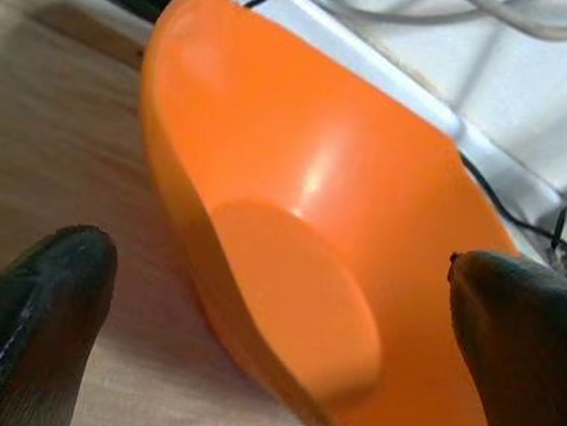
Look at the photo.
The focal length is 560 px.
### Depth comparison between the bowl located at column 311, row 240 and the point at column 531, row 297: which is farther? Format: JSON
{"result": "bowl located at column 311, row 240"}

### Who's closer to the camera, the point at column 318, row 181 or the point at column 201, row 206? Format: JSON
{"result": "point at column 201, row 206"}

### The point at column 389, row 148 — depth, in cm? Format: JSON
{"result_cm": 24.5}

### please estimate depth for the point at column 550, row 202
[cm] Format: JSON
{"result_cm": 48.4}

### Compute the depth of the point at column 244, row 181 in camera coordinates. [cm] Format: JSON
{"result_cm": 21.0}

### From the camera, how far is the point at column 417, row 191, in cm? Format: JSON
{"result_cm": 24.9}

